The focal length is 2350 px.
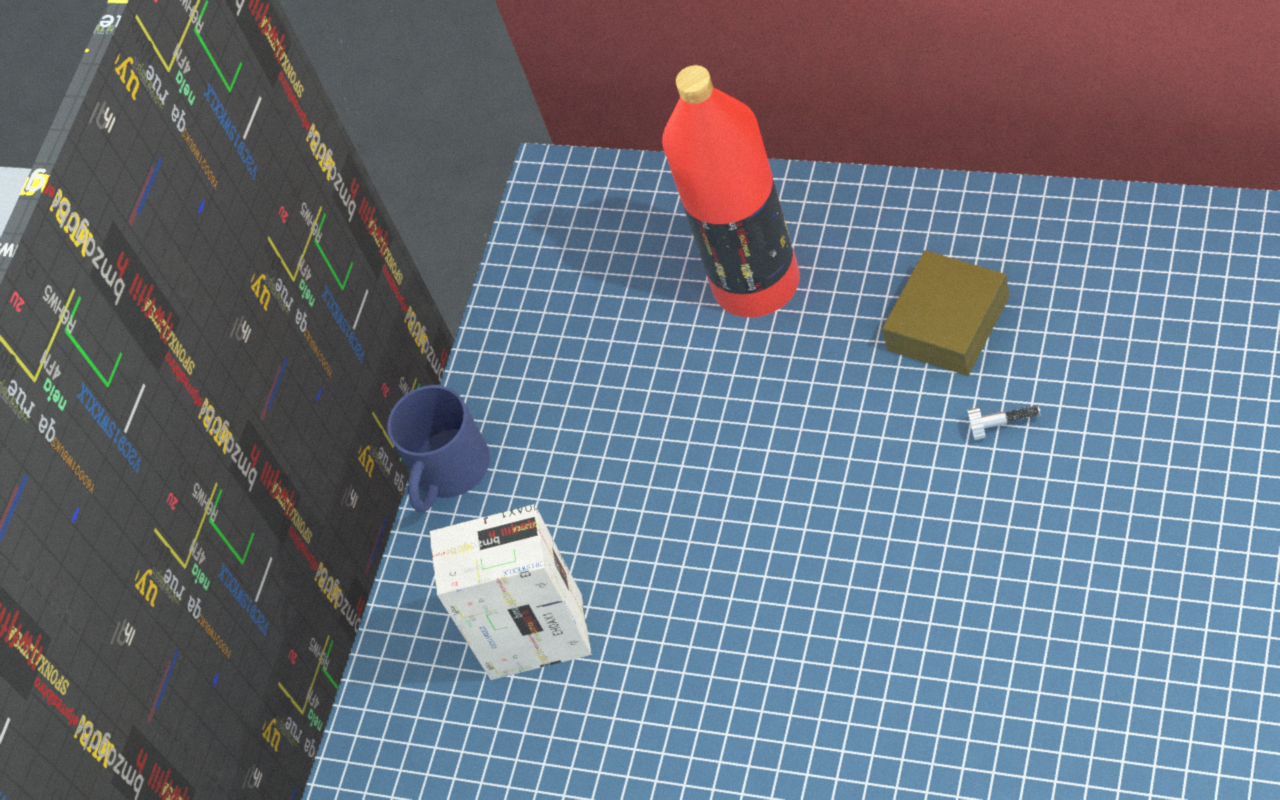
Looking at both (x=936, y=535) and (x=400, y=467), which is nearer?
(x=936, y=535)

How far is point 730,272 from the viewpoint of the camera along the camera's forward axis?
2.235m

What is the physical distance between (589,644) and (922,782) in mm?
335

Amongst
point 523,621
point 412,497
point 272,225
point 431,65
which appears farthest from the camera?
point 431,65

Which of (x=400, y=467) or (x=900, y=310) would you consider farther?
(x=400, y=467)

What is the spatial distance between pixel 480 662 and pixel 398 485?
2.295 ft

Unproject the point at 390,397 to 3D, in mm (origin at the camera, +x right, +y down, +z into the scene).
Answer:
(-291, -3, 2741)

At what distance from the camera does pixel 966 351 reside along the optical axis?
85.71 inches

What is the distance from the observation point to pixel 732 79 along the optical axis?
242.5cm

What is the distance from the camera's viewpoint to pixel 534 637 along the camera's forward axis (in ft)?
6.867

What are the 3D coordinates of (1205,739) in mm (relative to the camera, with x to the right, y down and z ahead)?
(473, 284, 1966)

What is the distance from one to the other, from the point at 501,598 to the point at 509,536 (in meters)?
0.055

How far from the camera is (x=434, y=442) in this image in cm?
229.5

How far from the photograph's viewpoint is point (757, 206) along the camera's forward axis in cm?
216.5

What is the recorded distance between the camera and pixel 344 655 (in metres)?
2.687

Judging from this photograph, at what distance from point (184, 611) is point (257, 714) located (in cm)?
21.7

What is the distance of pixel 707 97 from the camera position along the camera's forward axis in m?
2.068

